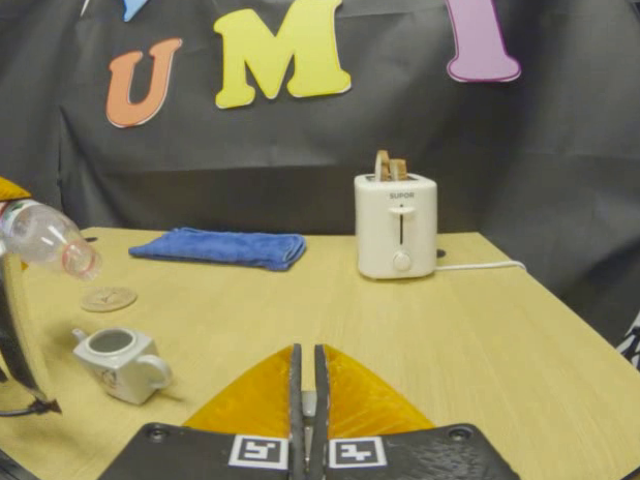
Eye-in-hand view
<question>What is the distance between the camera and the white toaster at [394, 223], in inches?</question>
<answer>17.5 inches</answer>
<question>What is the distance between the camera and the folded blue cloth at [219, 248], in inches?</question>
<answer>23.5 inches</answer>
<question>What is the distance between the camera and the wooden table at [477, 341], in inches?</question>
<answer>10.9 inches</answer>
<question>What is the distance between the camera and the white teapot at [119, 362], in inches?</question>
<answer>7.2 inches</answer>
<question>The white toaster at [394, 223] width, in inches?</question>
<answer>4.5 inches</answer>
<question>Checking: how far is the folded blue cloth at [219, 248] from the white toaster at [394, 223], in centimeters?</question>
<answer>33.3 centimeters</answer>
